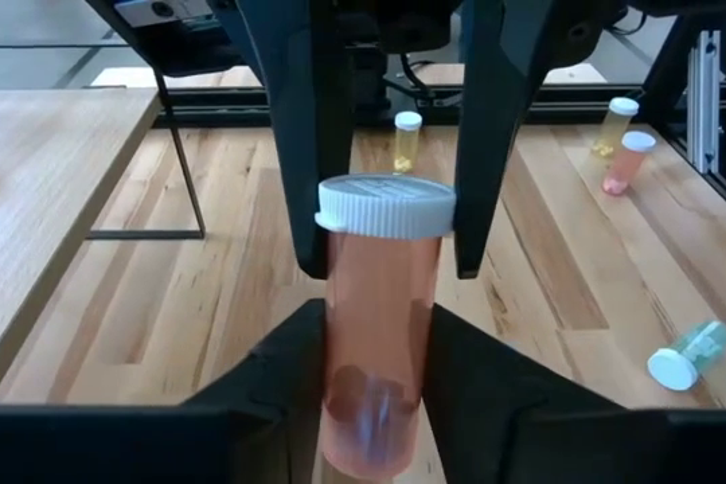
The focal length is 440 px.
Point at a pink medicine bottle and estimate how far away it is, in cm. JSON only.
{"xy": [386, 213], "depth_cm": 8.1}
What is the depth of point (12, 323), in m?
0.170
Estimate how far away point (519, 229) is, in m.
0.412
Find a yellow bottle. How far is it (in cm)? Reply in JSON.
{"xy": [623, 112], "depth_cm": 45.4}
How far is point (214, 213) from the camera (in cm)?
43.4
